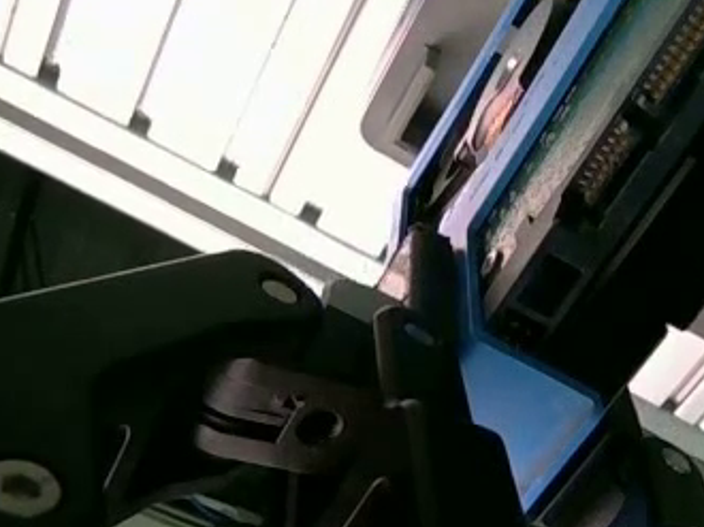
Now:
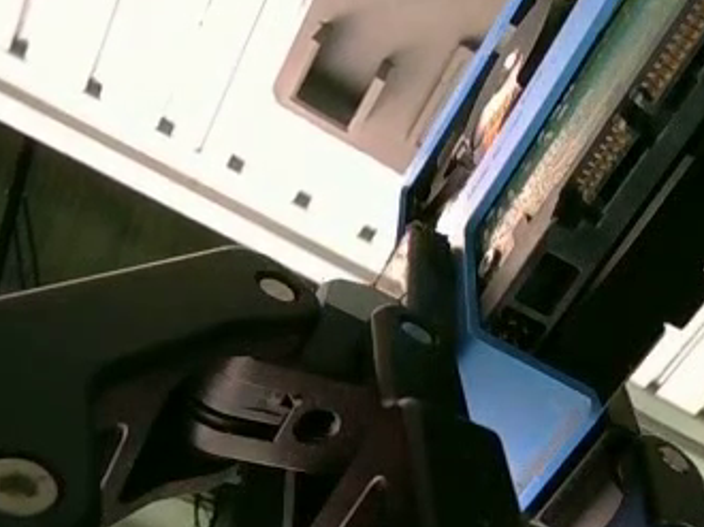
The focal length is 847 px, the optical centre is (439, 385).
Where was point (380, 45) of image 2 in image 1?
hidden
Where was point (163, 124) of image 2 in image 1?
[223, 166]
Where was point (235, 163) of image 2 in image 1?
[310, 212]
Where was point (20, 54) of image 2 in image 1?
[50, 82]
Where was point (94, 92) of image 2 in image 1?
[141, 128]
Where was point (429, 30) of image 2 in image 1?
hidden
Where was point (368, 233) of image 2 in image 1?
hidden
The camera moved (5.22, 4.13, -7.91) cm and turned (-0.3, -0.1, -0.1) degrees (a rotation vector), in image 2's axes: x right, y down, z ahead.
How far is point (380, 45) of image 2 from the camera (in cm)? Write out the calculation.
Match in image 1: hidden, so can't triangulate
Estimated depth ≈ 41.0 cm
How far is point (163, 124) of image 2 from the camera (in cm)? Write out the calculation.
Match in image 1: (223, 166)
Lens distortion: small
With the camera's turn undone = (223, 166) rotated by (0.3, 0.1, 0.1) degrees = (225, 161)
Shift in x = 225 − 163 = 62 px
Pixels from centre = 225 − 439 = -214 px
Depth = (focal length × move right − pixels from centre × move ahead) ÷ shift = (847 × 5.22 − (-214) × (-7.91)) ÷ 62 = (4421.34 − 1692.74) ÷ 62 = 2728.6 ÷ 62 = 44.0 cm
